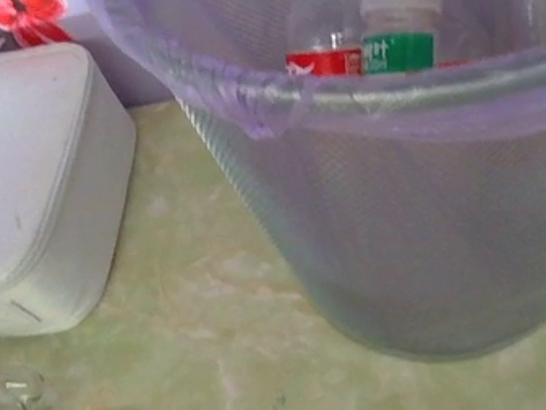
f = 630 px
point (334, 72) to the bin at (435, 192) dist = 0.154 m.
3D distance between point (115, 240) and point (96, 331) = 0.076 m.
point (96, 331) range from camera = 0.485 m.
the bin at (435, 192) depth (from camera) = 0.227 m.
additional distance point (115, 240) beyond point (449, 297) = 0.206 m.
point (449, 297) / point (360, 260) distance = 0.060 m.
